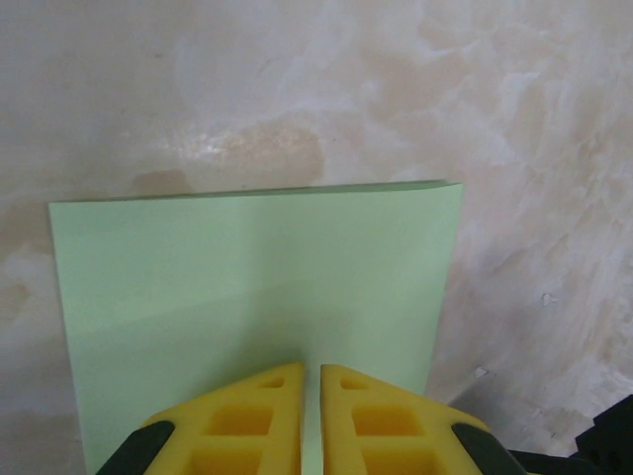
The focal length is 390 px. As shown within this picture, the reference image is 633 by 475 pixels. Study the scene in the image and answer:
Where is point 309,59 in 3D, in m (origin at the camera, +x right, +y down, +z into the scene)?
(0.000, -0.037, 0.080)

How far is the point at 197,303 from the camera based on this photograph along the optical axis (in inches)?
3.11

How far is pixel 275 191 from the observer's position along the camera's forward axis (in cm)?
8.3

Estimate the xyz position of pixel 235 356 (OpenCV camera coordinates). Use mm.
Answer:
(-17, 26, 88)

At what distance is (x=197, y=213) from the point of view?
7.4 cm

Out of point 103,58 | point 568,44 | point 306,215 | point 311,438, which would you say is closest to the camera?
point 103,58

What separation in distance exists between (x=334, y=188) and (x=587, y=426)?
0.297 metres

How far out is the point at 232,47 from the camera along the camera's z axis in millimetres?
70

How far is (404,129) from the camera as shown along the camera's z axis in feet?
0.327

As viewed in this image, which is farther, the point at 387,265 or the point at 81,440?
the point at 387,265

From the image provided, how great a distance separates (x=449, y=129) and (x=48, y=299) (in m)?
0.103

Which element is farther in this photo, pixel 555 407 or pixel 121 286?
pixel 555 407

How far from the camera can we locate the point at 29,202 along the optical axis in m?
0.059

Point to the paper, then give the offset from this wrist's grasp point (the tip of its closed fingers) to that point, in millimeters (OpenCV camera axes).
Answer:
(247, 267), offset (-14, -29, -10)

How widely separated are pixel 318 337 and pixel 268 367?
0.049 ft

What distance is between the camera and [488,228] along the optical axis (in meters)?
0.134

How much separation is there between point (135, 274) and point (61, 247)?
13mm

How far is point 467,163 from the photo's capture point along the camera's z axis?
0.118 m
